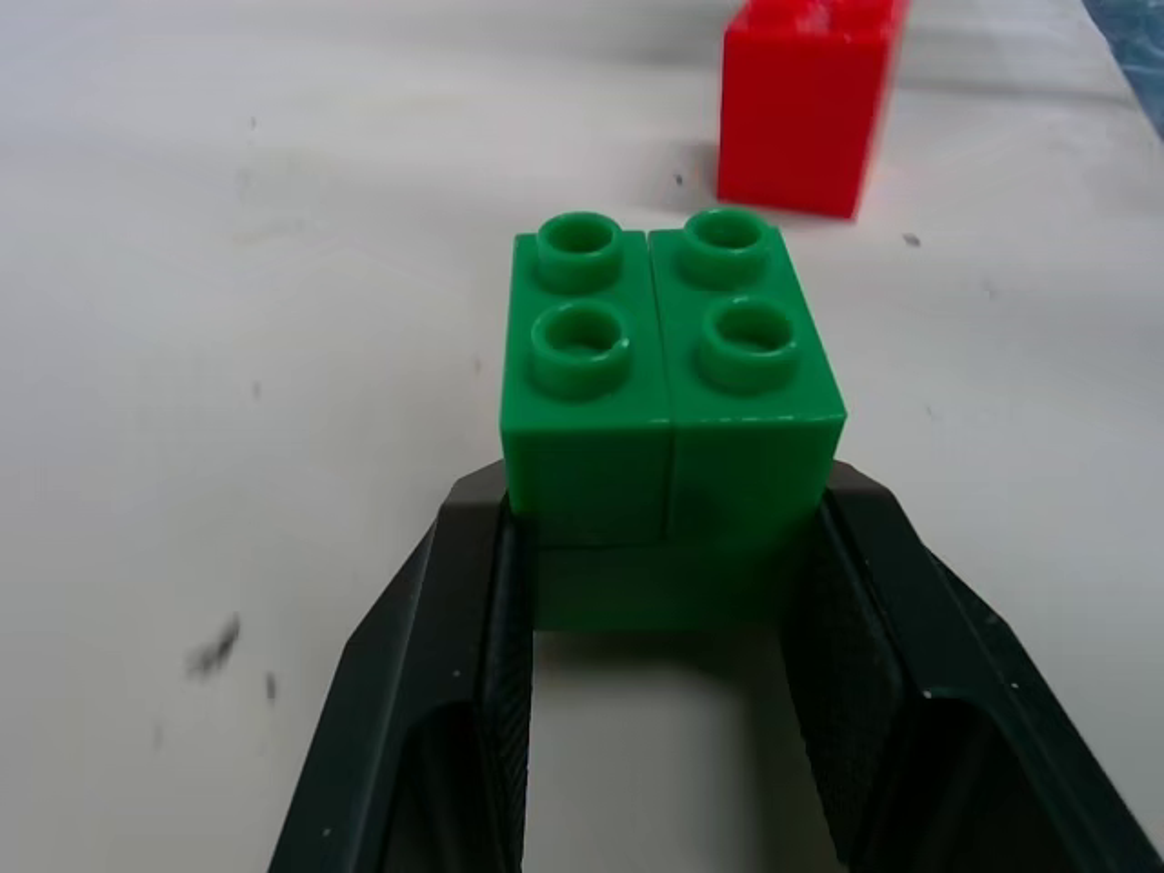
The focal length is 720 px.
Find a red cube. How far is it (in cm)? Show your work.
Location: (808, 102)
Opposite edges: (721, 88), (881, 111)
Size in pixels = sqrt((881 - 721)^2 + (111 - 88)^2) = 162 px
True size ≈ 3.0 cm
Depth = focal length * true size / size in pixels = 720 * 3.0 / 162 = 13.3 cm
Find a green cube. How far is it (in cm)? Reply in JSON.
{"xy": [657, 393], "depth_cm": 7.2}
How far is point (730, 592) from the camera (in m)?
0.087
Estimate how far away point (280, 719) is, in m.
0.091
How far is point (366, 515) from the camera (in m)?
0.110
